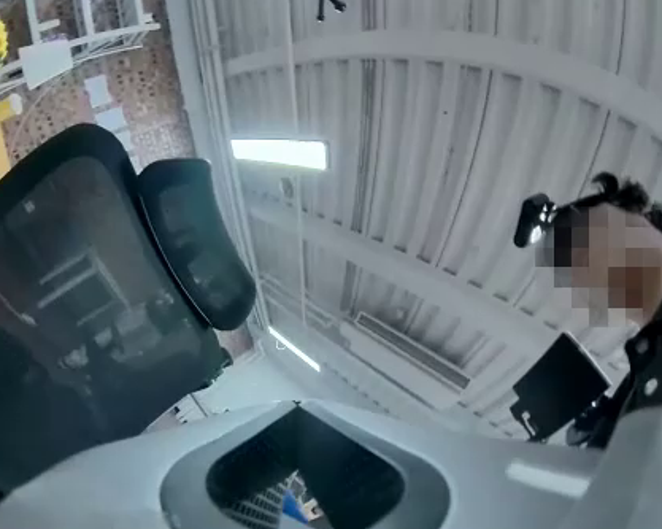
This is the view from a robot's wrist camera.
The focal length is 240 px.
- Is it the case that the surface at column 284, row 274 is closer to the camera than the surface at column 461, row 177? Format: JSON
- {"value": false}
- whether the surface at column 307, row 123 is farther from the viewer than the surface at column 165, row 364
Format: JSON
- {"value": true}
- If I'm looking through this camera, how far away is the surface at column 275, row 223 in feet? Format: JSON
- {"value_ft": 8.6}
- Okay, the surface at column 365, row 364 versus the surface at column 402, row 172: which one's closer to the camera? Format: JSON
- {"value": "surface at column 402, row 172"}
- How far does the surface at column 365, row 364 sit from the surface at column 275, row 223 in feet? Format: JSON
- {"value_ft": 6.6}
